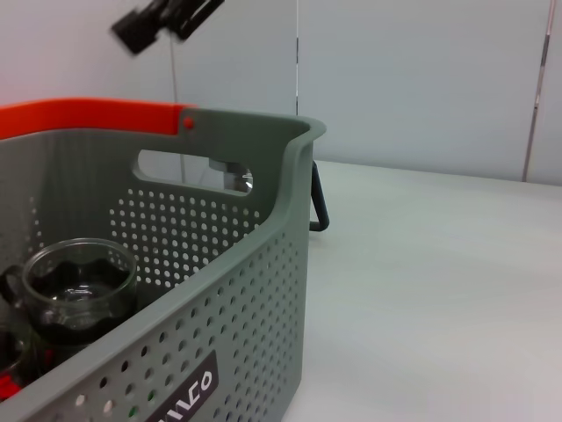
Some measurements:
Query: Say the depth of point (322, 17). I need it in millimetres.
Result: About 891 millimetres from the camera.
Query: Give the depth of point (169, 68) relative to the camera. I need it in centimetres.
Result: The depth is 59.5 centimetres.
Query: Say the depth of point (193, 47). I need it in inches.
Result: Depth: 25.0 inches.
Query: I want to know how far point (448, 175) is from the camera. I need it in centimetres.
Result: I'd say 87.4 centimetres.
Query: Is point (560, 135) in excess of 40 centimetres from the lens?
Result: yep
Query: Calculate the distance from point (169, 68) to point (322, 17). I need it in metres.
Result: Somewhere around 0.392 metres.
